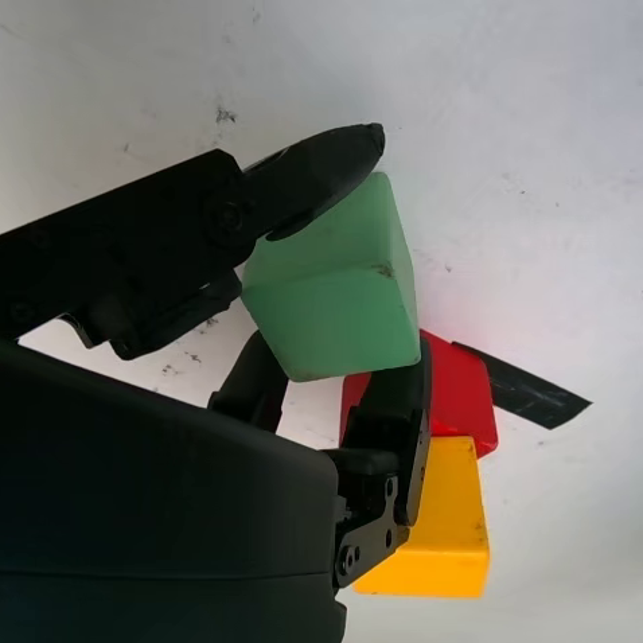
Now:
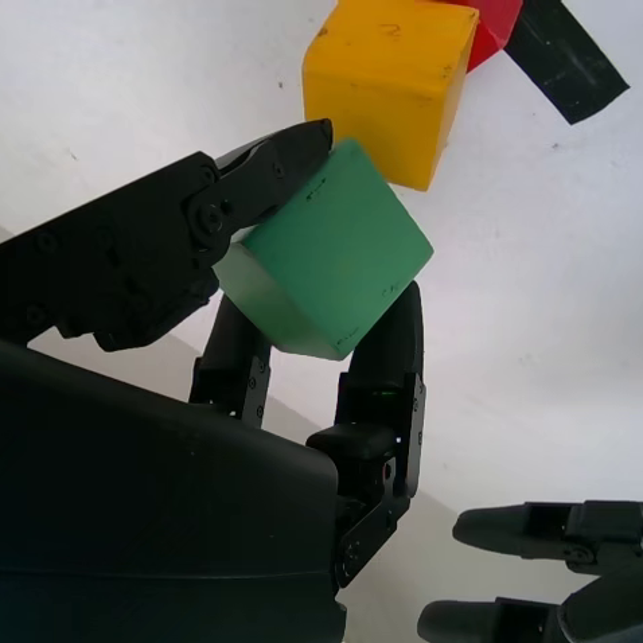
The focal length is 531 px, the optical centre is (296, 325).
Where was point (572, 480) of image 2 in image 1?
out of view
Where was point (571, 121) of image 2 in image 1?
[549, 428]
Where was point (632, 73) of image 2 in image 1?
[592, 395]
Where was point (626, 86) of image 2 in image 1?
[589, 403]
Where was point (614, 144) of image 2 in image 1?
[592, 435]
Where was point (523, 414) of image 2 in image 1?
[574, 618]
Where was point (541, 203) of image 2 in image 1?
[539, 478]
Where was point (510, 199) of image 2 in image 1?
[510, 480]
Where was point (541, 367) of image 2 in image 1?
[579, 582]
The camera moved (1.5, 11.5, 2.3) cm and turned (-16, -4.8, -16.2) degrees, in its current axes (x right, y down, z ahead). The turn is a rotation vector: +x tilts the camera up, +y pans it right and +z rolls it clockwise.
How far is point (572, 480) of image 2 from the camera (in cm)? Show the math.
Match in image 1: out of view, so can't triangulate
Depth ≈ 61.3 cm
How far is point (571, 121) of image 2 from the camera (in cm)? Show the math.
Match in image 1: (549, 428)
Lens distortion: small
With the camera's turn undone = (549, 428) rotated by (16, 4.8, 16.2) degrees = (577, 355)
Shift in y = 355 - 121 = 234 px
Pixels from centre = 355 - 325 = 30 px
Depth = (focal length · move down - pixels from centre · move ahead) / shift = (531 · 11.5 - 30 · 2.3) / 234 = (6106.5 - 69) / 234 = 6037.5 / 234 = 25.8 cm
